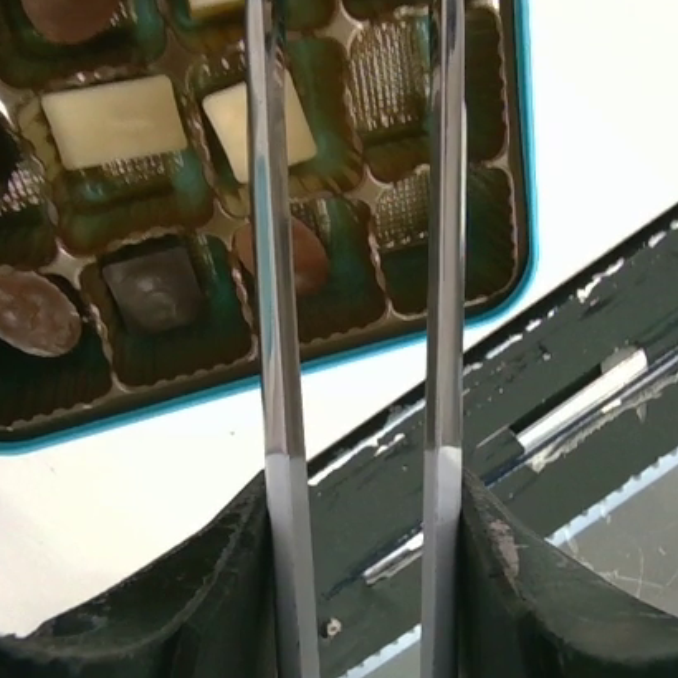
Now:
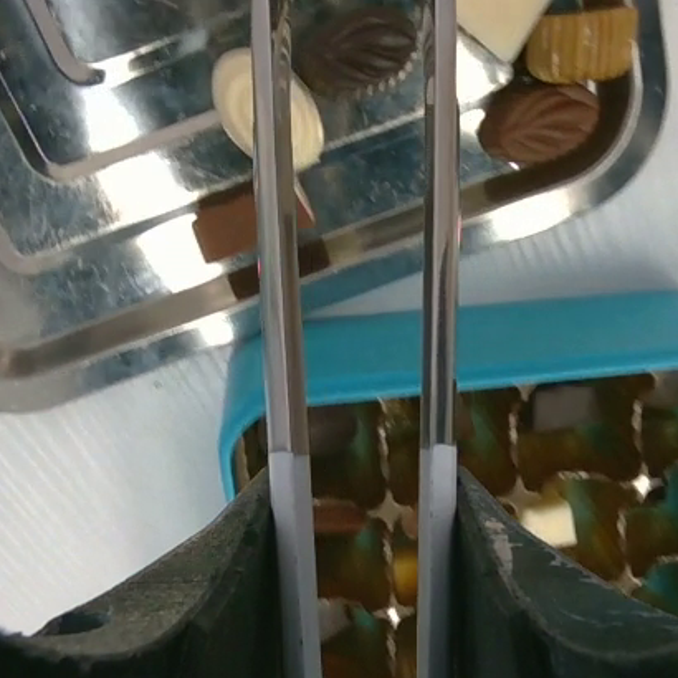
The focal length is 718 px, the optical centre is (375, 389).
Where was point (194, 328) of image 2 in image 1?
out of view
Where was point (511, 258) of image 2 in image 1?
out of view
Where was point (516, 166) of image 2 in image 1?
out of view
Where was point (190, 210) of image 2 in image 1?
out of view
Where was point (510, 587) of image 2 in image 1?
on the gripper
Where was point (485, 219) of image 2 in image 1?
out of view
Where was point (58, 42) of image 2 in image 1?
out of view
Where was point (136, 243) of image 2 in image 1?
out of view
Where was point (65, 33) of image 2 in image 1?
out of view
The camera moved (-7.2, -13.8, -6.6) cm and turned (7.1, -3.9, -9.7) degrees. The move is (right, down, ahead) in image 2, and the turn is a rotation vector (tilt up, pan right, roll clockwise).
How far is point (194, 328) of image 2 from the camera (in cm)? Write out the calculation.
Same point in image 1: out of view, so can't triangulate
Depth by eye ≈ 23.7 cm
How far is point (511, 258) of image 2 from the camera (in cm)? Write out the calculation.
Same point in image 1: out of view, so can't triangulate
Depth by eye ≈ 25.2 cm
